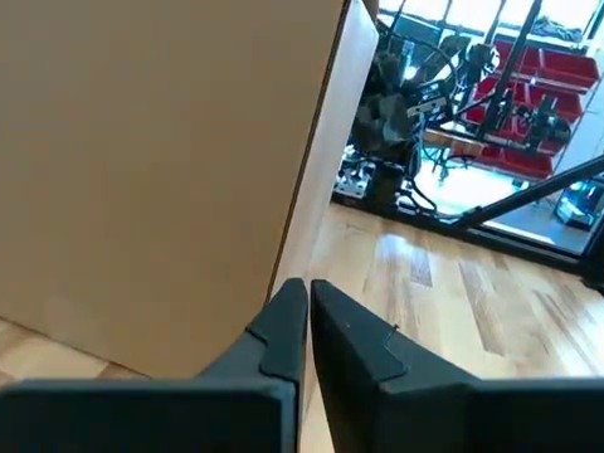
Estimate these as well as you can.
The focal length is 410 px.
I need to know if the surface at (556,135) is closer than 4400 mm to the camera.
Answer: Yep.
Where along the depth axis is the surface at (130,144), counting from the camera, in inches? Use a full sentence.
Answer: In camera coordinates, the surface at (130,144) has a depth of 9.4 in.
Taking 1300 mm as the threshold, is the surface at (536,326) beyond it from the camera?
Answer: Nope.
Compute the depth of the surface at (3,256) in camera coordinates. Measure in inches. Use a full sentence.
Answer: The depth of the surface at (3,256) is 11.3 in.
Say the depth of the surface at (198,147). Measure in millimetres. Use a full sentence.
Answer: In this image, the depth of the surface at (198,147) is roughly 234 mm.
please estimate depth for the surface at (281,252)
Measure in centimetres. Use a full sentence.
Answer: In this image, the depth of the surface at (281,252) is roughly 25.0 cm.
